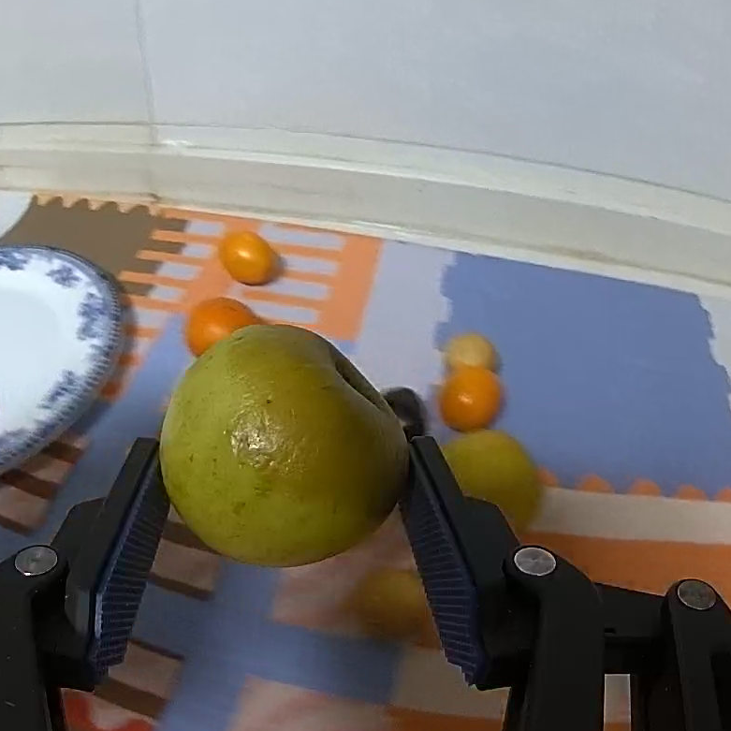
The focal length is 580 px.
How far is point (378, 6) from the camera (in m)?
0.340
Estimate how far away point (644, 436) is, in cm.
25.6
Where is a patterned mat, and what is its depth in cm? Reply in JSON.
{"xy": [604, 363], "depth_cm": 29.9}
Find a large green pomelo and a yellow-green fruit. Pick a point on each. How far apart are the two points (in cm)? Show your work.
Large green pomelo: pixel (283, 447), depth ≈ 9.5 cm
Yellow-green fruit: pixel (491, 475), depth ≈ 19.9 cm
Offset across the image ≈ 8.8 cm
Depth offset = 19.9 - 9.5 = 10.4 cm
Distance = sqrt(offset across the image^2 + depth offset^2) = sqrt(8.8^2 + 10.4^2) = 13.6 cm
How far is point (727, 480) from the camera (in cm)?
22.5
